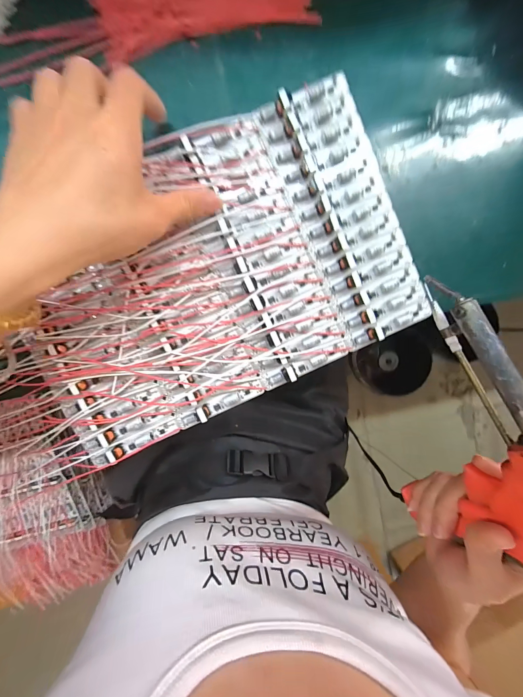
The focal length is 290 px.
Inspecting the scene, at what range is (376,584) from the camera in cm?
23.7

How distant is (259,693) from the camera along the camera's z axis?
0.149 metres

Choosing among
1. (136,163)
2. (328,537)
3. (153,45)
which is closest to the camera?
(136,163)

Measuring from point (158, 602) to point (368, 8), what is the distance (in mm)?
434

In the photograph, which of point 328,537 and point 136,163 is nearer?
point 136,163

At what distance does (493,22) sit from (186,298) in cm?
31.2

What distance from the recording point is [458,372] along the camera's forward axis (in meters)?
1.011

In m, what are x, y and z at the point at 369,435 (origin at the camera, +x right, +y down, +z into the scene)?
(0.384, 0.311, 1.034)

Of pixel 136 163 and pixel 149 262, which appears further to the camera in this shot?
pixel 149 262

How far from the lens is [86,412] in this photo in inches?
8.64

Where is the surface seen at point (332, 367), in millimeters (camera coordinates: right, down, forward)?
(105, 29, 432)

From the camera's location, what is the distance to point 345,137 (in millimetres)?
221

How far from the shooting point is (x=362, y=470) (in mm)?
1051

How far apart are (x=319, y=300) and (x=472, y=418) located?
1104 millimetres

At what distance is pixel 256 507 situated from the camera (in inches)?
12.37

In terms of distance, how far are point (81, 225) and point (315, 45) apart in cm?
21.8

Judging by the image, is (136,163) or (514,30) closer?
(136,163)

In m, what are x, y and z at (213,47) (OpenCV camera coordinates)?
(-0.035, -0.216, 0.209)

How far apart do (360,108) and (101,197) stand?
0.201m

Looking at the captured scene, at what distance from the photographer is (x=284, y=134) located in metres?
0.216

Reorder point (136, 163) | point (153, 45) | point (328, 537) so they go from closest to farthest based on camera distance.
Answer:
point (136, 163), point (153, 45), point (328, 537)

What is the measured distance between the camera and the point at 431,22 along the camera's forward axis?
0.219 metres

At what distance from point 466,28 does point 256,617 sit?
0.443 meters
